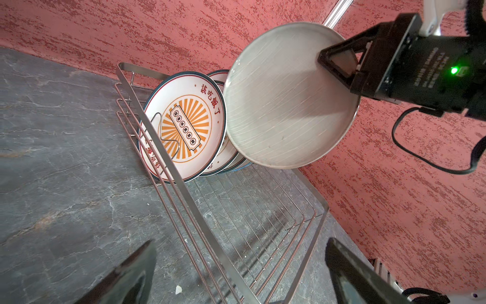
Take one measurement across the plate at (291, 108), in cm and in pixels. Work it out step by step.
True size ≈ 19.6 cm
Opposite edges: (270, 30), (306, 164)
Size in the image = √((306 - 270)² + (164 - 30)²) = 139 px
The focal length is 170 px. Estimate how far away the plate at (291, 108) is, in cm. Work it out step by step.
Distance from the camera = focal length · true size / size in the image = 170 · 19.6 / 139 = 24.0 cm
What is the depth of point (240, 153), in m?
0.28
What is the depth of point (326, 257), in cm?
9.5
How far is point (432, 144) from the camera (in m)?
0.53
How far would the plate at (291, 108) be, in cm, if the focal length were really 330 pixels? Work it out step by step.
Distance from the camera = focal length · true size / size in the image = 330 · 19.6 / 139 = 46.5 cm
